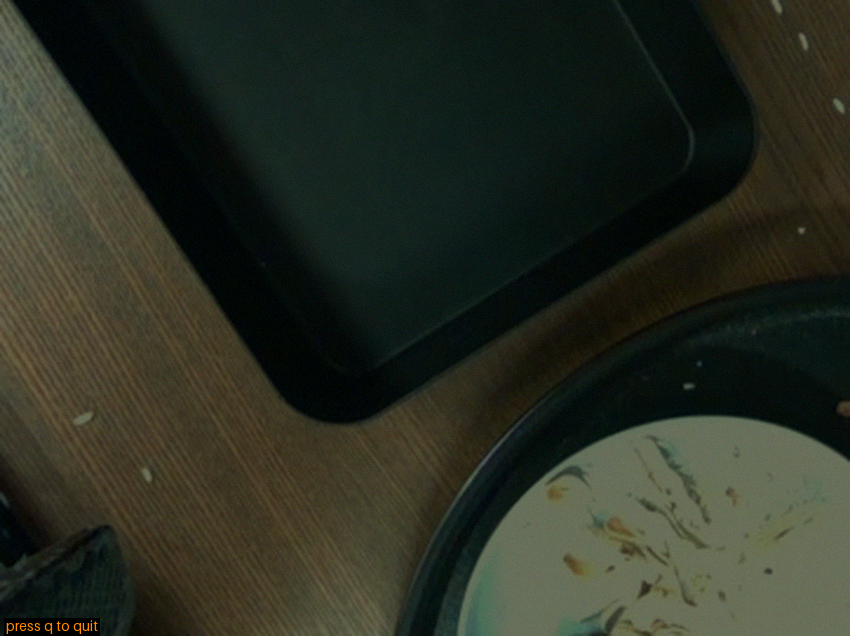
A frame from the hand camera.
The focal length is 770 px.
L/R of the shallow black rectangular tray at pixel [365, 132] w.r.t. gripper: Left.
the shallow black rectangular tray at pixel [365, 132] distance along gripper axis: 8.5 inches.
